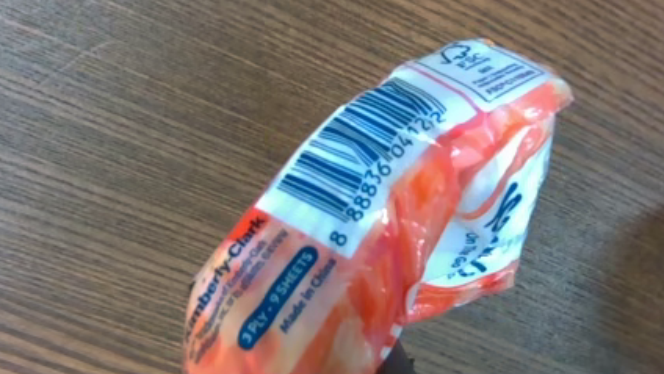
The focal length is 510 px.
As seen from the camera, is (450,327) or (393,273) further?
(450,327)

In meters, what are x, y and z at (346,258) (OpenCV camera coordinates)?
(0.002, 0.010, 0.071)

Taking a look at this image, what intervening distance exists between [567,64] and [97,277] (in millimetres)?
158

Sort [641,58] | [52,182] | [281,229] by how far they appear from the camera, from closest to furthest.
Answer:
[281,229]
[52,182]
[641,58]

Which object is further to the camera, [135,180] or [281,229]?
[135,180]

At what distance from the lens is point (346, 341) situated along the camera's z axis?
2.69 inches

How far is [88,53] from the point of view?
5.39 inches

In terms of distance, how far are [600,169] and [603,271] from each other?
0.035 metres

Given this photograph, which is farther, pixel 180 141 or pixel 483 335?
pixel 483 335

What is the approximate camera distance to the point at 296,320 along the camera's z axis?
0.067m

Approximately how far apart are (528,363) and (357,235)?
0.132 m

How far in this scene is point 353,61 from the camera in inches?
5.87

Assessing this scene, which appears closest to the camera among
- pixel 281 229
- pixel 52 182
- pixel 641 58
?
pixel 281 229

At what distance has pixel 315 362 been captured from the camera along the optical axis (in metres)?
0.065

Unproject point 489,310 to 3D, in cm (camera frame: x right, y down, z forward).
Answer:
(5.1, 4.0, 17.0)

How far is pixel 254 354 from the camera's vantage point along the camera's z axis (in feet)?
0.212

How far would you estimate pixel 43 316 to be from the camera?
147mm

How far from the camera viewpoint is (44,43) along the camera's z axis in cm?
13.4

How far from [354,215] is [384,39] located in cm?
9.1

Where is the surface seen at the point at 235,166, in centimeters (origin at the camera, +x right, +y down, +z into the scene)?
(-2.8, -0.6, 14.9)

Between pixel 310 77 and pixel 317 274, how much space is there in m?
0.090

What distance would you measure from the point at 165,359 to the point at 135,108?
0.247 ft

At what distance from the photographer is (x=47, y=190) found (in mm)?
141
